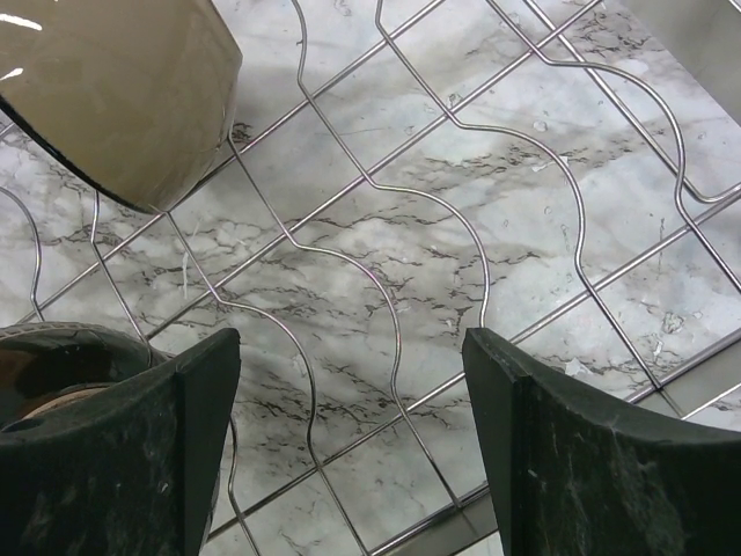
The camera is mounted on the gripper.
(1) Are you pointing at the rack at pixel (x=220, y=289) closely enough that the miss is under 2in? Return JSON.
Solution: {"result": false}
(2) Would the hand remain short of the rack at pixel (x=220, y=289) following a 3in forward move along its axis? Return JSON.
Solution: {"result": false}
